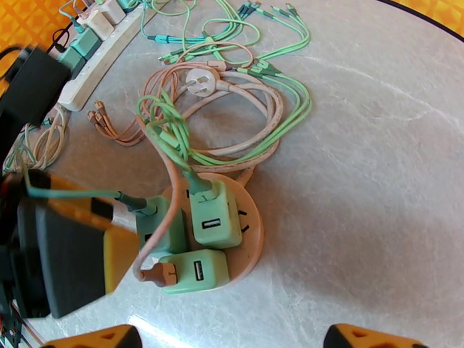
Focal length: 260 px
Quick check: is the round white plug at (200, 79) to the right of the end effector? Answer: no
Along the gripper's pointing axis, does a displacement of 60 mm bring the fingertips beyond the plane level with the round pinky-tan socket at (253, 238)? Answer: no
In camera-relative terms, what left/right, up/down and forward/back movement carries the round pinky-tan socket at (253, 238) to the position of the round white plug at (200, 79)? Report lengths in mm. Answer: left 53 mm, up 171 mm, forward 80 mm
